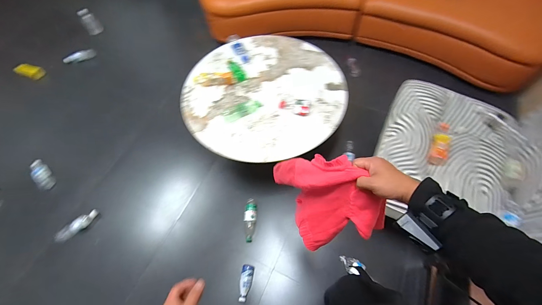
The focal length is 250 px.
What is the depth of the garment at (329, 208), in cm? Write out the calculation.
Edge pixels: (286, 160), (325, 244)
Physical size: about 23.4 cm
Size in the image = sqrt((325 - 286)^2 + (244 - 160)^2) = 93 px
Depth = focal length * physical size / size in the image = 250 * 23.4 / 93 = 62.9 cm
